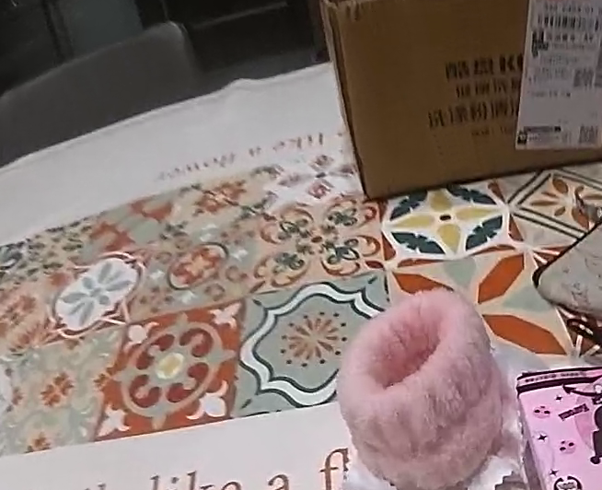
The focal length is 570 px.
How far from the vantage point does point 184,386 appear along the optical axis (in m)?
0.315

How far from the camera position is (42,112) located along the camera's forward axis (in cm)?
83.9

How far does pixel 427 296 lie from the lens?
0.241 metres

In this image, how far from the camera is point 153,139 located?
2.260 feet

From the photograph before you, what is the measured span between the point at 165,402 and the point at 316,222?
174 mm

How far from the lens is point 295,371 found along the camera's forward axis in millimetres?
300

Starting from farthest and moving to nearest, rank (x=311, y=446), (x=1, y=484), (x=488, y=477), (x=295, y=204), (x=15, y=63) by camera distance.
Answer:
(x=15, y=63) → (x=295, y=204) → (x=1, y=484) → (x=311, y=446) → (x=488, y=477)

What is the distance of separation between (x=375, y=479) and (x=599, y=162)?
321 millimetres

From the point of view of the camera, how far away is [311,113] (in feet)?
2.013

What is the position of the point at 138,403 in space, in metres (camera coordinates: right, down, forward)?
(-0.098, 0.087, 0.315)

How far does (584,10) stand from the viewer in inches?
13.09

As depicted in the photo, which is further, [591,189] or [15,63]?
[15,63]

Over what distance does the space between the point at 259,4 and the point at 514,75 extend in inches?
127.06

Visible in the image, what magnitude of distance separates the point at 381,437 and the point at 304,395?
3.61 inches

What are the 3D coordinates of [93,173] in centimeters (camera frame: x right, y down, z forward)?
(-25.6, -9.5, 66.0)

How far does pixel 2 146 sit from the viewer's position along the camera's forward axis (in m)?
0.849

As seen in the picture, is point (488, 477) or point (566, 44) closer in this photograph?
point (488, 477)

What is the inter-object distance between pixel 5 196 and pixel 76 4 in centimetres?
276.0

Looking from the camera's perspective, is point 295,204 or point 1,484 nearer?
point 1,484

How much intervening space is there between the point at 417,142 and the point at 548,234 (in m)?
0.112

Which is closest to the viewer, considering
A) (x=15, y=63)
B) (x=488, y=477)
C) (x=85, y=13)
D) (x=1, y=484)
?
(x=488, y=477)

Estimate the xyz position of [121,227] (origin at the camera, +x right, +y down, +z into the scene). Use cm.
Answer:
(-16.6, -2.1, 50.6)

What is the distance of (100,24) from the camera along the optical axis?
9.594 feet
